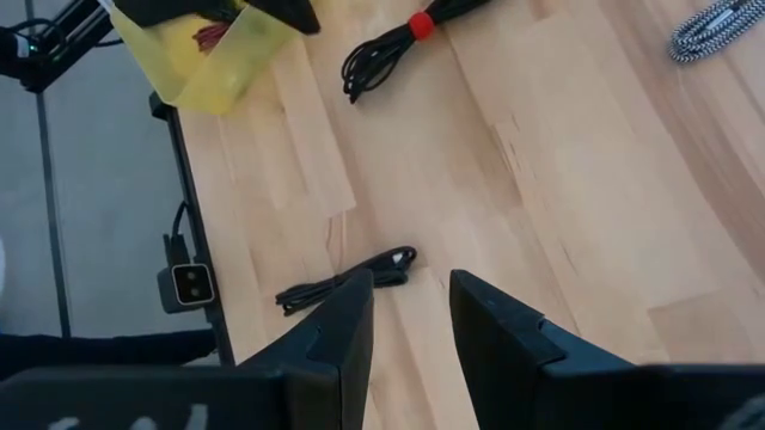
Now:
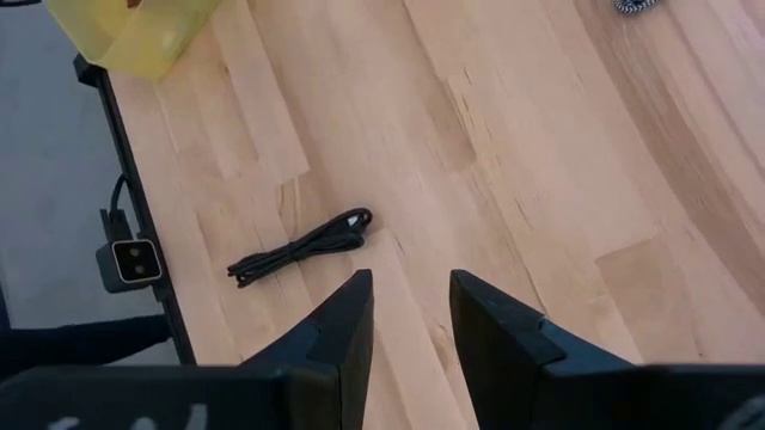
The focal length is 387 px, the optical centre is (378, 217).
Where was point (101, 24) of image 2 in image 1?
[174, 66]
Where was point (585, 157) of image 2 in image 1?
[636, 204]
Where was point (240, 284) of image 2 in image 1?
[286, 313]
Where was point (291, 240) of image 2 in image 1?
[336, 273]
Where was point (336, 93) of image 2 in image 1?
[385, 134]
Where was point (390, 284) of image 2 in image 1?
[431, 322]
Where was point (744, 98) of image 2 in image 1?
out of view
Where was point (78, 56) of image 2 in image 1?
[153, 94]
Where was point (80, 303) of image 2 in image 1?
[131, 313]
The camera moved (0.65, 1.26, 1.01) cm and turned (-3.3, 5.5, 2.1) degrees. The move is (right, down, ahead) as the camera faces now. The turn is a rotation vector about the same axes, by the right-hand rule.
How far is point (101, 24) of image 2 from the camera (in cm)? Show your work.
Match in image 1: (174, 66)
Lens distortion: small
Without the rotation = (174, 66) rotated by (3.3, -5.5, -2.1) degrees = (111, 39)
Disparity in y = 39 - 24 = 15 px
Pixels from centre = 39 - 217 = -178 px
Depth = (focal length · move down - pixels from centre · move ahead) / disparity = (387 · 1.26 - (-178) · 1.01) / 15 = (487.62 - (-179.78)) / 15 = 667.4 / 15 = 44.5 cm
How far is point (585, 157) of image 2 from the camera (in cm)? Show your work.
Match in image 1: (636, 204)
Lens distortion: small
Without the rotation = (636, 204) rotated by (3.3, -5.5, -2.1) degrees = (585, 175)
Disparity in y = 175 - 157 = 18 px
Pixels from centre = 175 - 217 = -42 px
Depth = (focal length · move down - pixels from centre · move ahead) / disparity = (387 · 1.26 - (-42) · 1.01) / 18 = (487.62 - (-42.42)) / 18 = 530.04 / 18 = 29.4 cm
